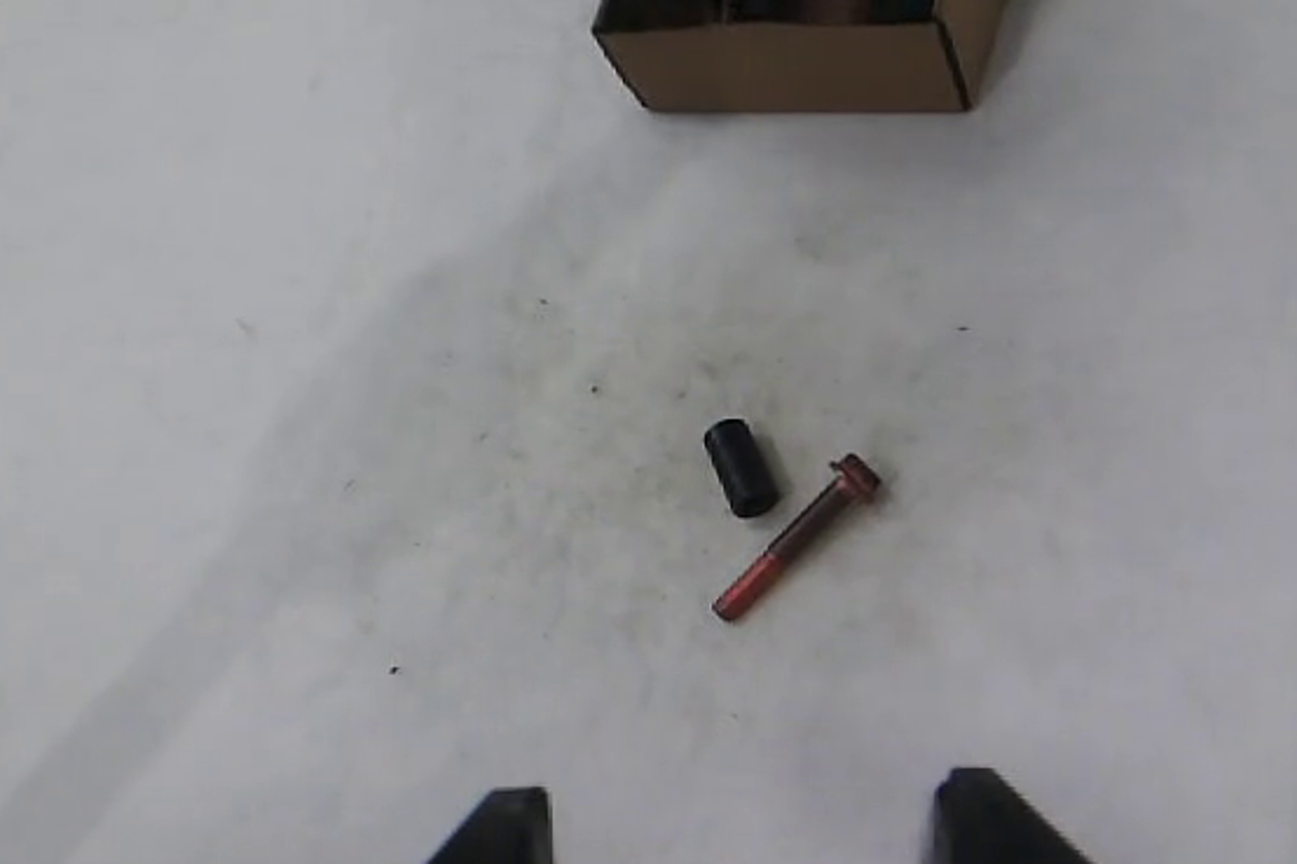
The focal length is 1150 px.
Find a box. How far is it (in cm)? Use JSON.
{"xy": [790, 66], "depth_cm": 45.3}
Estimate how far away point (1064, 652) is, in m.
0.362
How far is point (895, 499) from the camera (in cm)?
40.2
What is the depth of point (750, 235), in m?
0.465
